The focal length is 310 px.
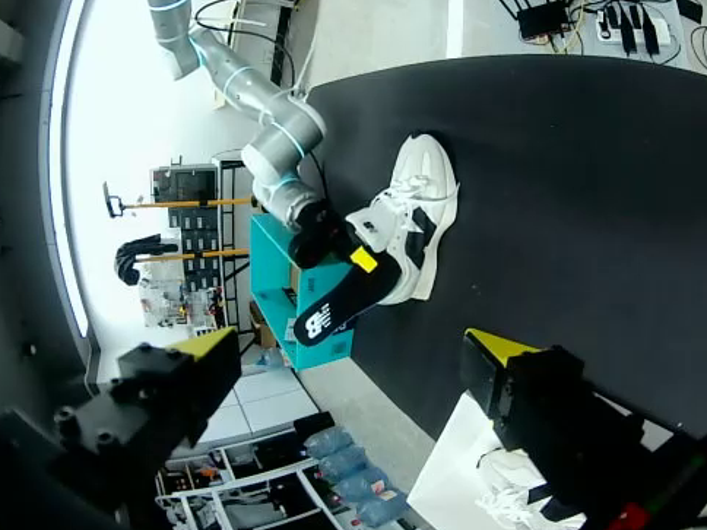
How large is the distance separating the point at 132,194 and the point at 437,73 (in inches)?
129.08

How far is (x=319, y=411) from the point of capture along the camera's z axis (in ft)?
9.894

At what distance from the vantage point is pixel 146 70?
2082 mm

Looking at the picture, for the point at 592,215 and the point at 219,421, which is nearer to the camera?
the point at 592,215

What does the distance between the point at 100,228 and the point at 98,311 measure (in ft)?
3.642

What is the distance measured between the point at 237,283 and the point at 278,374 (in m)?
1.197

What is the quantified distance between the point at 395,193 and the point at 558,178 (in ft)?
0.780

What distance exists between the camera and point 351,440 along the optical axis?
2525 millimetres

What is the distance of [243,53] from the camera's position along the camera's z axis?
2578mm

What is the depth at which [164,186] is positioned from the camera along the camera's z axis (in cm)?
246.7

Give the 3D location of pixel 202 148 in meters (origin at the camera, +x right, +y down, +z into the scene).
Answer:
(-1.583, -1.180, 2.760)

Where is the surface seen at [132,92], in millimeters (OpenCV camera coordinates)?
(-2224, -1635, 2107)

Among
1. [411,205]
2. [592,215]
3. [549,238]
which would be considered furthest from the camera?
[411,205]

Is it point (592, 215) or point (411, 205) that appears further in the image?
point (411, 205)

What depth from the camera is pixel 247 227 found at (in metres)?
3.396

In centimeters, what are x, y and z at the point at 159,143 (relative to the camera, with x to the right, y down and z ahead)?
(-198.2, -117.6, 250.3)

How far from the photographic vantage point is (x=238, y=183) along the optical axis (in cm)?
313.1

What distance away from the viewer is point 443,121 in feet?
1.463

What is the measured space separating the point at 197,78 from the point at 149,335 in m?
3.153

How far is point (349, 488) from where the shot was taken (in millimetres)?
2024

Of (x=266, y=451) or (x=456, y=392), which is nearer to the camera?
(x=456, y=392)

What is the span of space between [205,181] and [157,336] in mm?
2222

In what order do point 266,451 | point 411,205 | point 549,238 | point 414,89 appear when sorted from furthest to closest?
point 266,451 > point 414,89 > point 411,205 > point 549,238
